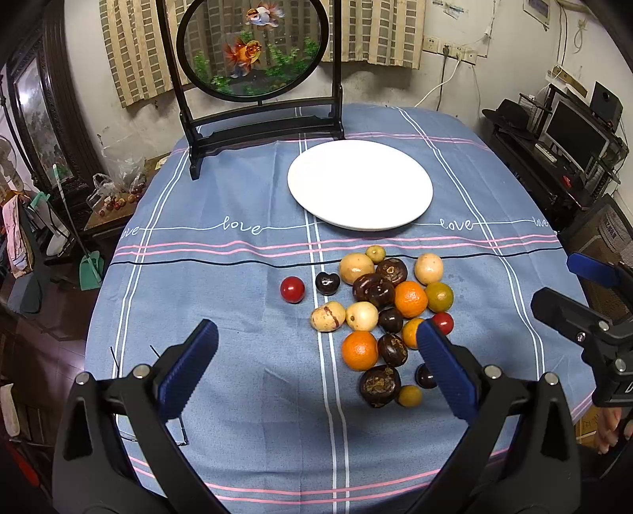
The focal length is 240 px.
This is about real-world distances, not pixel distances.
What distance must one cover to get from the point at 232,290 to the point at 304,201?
176 mm

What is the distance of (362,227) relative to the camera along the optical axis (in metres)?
0.333

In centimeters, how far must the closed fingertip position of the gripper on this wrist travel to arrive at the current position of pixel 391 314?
16.4

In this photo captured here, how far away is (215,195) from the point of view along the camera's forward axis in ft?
1.418

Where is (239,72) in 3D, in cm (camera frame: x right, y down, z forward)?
(-15.6, -36.5, 37.9)

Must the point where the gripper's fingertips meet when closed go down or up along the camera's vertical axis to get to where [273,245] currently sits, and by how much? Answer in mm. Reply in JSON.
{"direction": "up", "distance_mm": 43}

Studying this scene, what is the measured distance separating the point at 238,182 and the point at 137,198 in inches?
31.56

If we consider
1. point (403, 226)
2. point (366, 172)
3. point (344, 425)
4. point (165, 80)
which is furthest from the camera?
point (165, 80)

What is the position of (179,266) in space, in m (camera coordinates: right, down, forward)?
(-0.213, 0.025, 0.333)

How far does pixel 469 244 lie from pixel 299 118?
1.439 feet

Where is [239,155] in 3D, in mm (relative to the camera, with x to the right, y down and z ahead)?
(-175, -217, 508)

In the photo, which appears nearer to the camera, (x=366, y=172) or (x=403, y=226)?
(x=403, y=226)

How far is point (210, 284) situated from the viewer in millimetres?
317

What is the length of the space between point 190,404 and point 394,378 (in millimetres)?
239

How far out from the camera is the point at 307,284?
0.324 m

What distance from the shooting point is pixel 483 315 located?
0.273 metres

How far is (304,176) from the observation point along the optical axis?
433 millimetres

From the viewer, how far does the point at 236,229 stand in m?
0.371

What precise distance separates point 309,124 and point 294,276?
37.4 cm

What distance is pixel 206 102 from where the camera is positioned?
955mm

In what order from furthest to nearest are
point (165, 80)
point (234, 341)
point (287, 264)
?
point (165, 80)
point (287, 264)
point (234, 341)

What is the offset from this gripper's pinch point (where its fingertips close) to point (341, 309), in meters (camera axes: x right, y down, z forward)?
(0.029, 0.032, 0.140)

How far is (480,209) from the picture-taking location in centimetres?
38.8

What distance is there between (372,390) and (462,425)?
129mm

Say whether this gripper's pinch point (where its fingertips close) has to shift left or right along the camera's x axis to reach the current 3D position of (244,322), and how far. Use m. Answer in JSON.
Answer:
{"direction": "left", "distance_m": 0.090}

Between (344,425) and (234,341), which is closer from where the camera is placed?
(344,425)

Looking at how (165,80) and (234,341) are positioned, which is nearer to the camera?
(234,341)
